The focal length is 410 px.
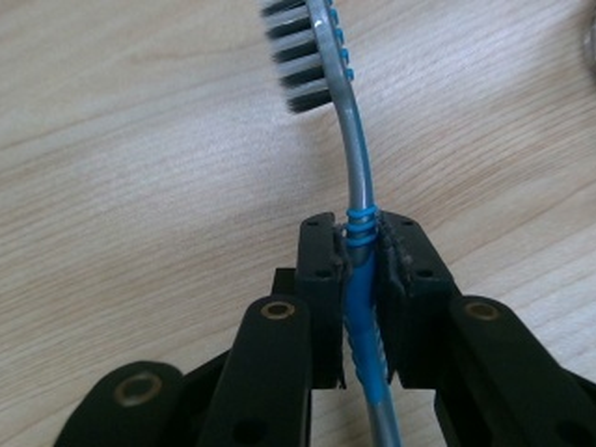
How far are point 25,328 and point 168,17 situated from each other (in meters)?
0.118

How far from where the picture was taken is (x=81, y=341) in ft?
0.454

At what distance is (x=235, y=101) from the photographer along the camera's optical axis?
0.139 m

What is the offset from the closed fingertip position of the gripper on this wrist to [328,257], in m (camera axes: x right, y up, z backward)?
(-0.008, 0.000, 0.027)

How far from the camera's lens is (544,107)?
5.02 inches

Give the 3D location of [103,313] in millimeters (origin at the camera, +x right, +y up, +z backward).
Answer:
(-65, -30, -138)

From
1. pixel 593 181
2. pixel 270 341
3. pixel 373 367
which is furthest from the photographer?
pixel 593 181

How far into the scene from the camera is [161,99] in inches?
5.56

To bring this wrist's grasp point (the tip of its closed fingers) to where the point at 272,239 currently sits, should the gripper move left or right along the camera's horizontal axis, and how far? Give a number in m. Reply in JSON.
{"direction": "left", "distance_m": 0.023}

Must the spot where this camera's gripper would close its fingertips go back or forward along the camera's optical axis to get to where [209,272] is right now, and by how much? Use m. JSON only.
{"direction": "forward", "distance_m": 0.022}

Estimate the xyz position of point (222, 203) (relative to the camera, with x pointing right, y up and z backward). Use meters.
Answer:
(-0.025, 0.007, -0.136)

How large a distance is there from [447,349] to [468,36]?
0.108 meters

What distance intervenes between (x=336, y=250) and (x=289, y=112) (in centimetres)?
6.3

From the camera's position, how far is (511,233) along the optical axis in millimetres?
126

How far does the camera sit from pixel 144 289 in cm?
13.7

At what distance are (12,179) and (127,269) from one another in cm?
5.3

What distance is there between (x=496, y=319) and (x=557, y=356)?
0.248ft

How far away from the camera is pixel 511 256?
0.125 metres

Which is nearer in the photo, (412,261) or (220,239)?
(412,261)

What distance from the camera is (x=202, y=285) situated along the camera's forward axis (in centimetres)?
13.5

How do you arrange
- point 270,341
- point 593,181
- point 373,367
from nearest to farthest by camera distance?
point 270,341 → point 373,367 → point 593,181

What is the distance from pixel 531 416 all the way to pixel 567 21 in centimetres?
13.6

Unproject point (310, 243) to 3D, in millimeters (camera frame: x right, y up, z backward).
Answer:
(3, -4, -92)

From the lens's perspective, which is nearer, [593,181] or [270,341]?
[270,341]

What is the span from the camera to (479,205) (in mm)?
128

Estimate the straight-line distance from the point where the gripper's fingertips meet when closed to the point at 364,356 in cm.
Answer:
2.9
